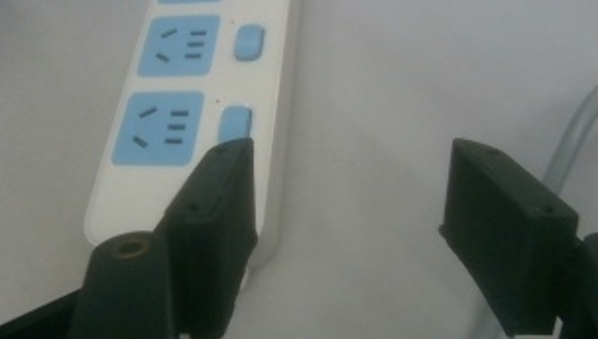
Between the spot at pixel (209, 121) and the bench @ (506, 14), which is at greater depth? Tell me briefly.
The bench @ (506, 14) is the more distant one.
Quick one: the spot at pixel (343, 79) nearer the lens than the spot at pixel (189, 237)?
no
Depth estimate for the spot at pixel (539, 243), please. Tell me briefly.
7.1 centimeters.
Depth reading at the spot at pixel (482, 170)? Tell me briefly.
8.5 centimeters from the camera.
